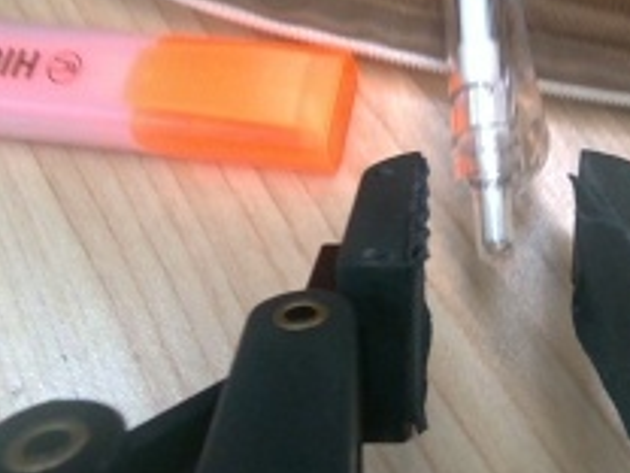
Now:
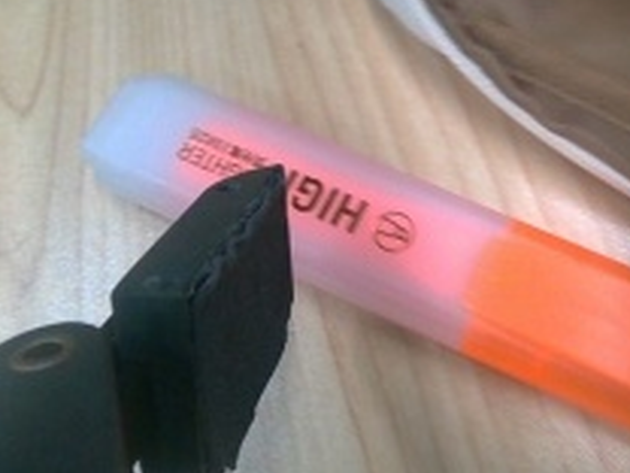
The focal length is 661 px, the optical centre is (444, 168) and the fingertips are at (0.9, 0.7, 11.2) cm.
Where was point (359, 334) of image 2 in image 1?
[71, 167]
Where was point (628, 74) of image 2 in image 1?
out of view
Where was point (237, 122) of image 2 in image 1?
out of view
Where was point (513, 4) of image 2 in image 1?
out of view
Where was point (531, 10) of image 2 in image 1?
out of view
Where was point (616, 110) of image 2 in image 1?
out of view
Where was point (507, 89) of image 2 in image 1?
out of view
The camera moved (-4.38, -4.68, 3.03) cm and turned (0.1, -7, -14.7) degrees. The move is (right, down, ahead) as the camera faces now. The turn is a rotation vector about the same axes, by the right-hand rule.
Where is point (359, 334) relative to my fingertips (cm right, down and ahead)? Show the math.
Match in image 1: (71, 167)
Lens distortion: small
With the camera's turn undone = (71, 167) rotated by (-0.1, 7, 14.7) degrees = (182, 89)
Shift in y = 89 - 334 = -245 px
Pixels from centre = 89 - 168 = -79 px
Depth = (focal length * move down - pixels from centre * move ahead) / shift = (661 * (-4.68) - (-79) * 3.03) / (-245) = (-3093.48 - (-239.37)) / (-245) = -2854.11 / (-245) = 11.6 cm
Right of the camera = (x - centre x) * depth / focal length = (359 - 444) * 11.6 / 661 = -1.5 cm
Down from the camera = (y - centre y) * depth / focal length = (334 - 168) * 11.6 / 661 = 2.9 cm
From the fingertips = (right, down, depth) - fingertips = (-1.5, 2.9, 11.6) - (0.9, 0.7, 11.2) = (-2.4, 2.2, 0.4) cm
Is that point where the fingertips would close? no
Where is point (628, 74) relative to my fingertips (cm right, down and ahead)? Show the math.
Match in image 1: out of view, so can't triangulate
Depth by eye: about 12.6 cm
Right of the camera = (x - centre x) * depth / focal length = (628 - 444) * 12.6 / 661 = 3.5 cm
Down from the camera = (y - centre y) * depth / focal length = (74 - 168) * 12.6 / 661 = -1.8 cm
From the fingertips = (right, down, depth) - fingertips = (3.5, -1.8, 12.6) - (0.9, 0.7, 11.2) = (2.6, -2.5, 1.4) cm
Is that point where the fingertips would close? no
